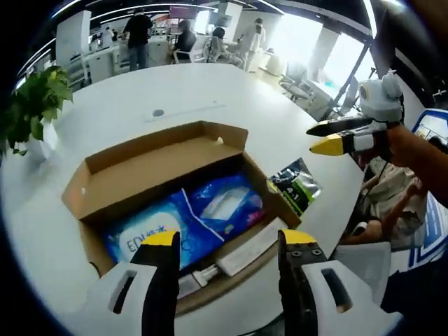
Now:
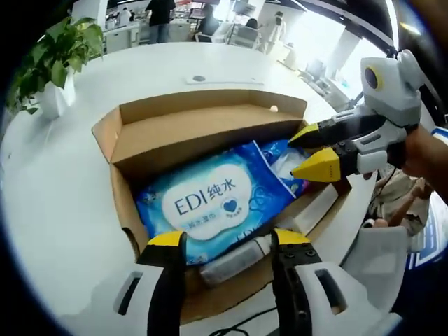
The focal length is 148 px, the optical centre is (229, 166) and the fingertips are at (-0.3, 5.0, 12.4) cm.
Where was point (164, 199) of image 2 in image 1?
[120, 239]
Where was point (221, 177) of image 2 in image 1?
[157, 223]
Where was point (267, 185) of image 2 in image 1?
[196, 229]
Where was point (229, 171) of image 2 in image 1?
[164, 218]
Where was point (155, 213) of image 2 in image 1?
[115, 249]
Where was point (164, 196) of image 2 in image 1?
[120, 237]
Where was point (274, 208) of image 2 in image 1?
[203, 250]
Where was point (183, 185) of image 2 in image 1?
[131, 229]
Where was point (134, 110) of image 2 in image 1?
[98, 161]
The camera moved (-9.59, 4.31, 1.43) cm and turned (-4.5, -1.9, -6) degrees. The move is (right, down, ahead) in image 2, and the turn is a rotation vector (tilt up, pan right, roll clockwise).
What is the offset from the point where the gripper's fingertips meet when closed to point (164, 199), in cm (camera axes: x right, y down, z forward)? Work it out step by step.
Same point in image 1: (120, 239)
Lens distortion: too large to triangulate
Depth ≈ 15.9 cm
Right of the camera ≈ -7.6 cm
Down from the camera ≈ 3.8 cm
From the fingertips = (right, down, depth) - fingertips = (-7.6, 3.8, 15.9) - (-0.3, 5.0, 12.4) = (-7.3, -1.2, 3.5) cm
Would the fingertips close on that exact spot? no
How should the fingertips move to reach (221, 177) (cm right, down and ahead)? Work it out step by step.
Same point in image 1: (157, 223)
Lens distortion: too large to triangulate
Depth ≈ 17.7 cm
Right of the camera = (x - centre x) · depth / focal length = (221 - 229) · 17.7 / 148 = -1.0 cm
Down from the camera = (y - centre y) · depth / focal length = (177 - 166) · 17.7 / 148 = 1.3 cm
From the fingertips = (right, down, depth) - fingertips = (-1.0, 1.3, 17.7) - (-0.3, 5.0, 12.4) = (-0.7, -3.7, 5.3) cm
Would the fingertips close on that exact spot? no
